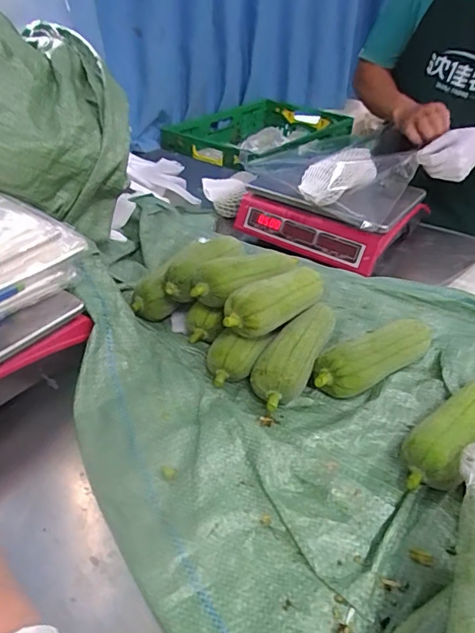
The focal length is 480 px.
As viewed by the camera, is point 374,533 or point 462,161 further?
point 462,161

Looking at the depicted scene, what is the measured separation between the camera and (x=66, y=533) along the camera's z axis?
1.501ft

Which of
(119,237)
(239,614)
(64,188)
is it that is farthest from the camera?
(119,237)

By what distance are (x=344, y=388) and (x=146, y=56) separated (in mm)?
1106

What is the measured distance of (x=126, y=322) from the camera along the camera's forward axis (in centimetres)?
65.7

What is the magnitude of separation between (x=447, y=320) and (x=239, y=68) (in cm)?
123.9

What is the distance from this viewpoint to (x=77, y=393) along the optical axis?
1.897 feet

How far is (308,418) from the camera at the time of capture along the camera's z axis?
1.914ft

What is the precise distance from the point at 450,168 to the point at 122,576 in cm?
90.4

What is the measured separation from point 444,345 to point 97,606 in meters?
0.553

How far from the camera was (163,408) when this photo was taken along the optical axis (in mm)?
573

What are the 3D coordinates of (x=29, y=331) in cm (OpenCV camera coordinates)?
(-23.3, 1.7, 53.5)

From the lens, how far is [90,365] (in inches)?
23.28

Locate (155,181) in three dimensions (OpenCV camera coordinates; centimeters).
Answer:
(-19.9, -32.5, 115.2)

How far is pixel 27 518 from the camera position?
470 mm

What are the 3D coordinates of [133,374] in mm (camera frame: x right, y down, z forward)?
(-134, 74, 618)

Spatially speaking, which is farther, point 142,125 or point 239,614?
point 142,125

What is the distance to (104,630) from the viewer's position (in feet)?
1.293

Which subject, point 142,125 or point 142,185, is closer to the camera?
point 142,185

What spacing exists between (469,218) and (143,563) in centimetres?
114.8

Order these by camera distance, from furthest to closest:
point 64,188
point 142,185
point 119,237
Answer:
point 142,185 > point 119,237 > point 64,188

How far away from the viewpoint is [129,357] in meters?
0.630

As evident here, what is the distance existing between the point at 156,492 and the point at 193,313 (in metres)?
0.250
